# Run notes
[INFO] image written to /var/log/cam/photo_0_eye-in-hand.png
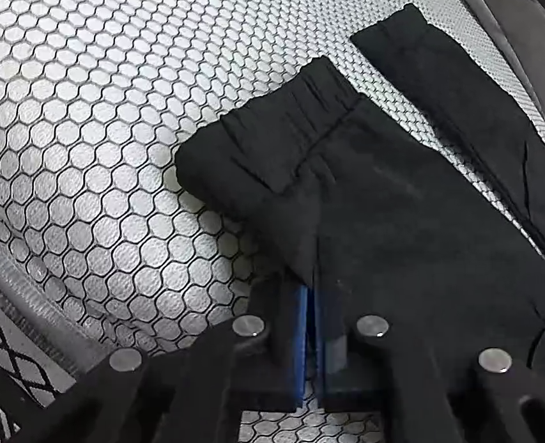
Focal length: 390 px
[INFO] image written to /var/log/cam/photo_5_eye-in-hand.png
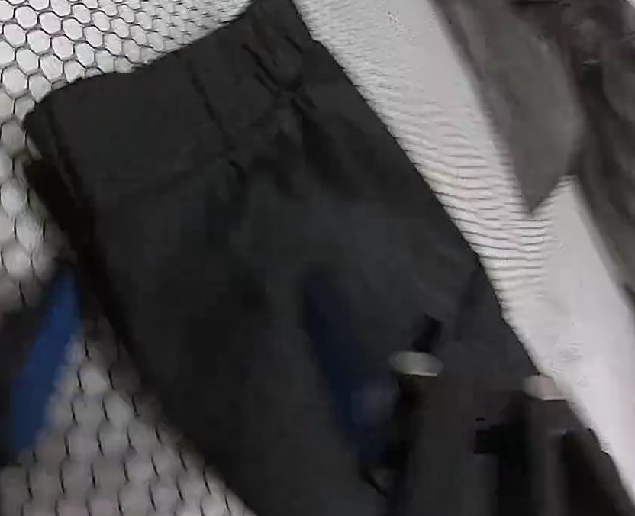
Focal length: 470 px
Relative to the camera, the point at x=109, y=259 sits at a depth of 11.6 cm.
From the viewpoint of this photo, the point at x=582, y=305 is 54.4 cm away.
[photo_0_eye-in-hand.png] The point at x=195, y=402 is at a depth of 6.5 cm.
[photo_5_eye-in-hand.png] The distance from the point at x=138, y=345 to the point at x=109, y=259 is 2.5 cm.
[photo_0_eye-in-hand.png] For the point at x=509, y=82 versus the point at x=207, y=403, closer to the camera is the point at x=207, y=403.
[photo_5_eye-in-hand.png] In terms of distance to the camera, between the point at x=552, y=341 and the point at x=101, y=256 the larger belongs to the point at x=552, y=341.
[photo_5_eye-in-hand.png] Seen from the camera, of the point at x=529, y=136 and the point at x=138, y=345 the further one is the point at x=529, y=136.
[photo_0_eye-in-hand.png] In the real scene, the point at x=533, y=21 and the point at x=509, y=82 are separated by 15.7 cm, point to point.
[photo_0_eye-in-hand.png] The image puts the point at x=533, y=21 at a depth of 47.0 cm.
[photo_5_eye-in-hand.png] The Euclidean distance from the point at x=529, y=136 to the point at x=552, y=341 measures 23.3 cm.
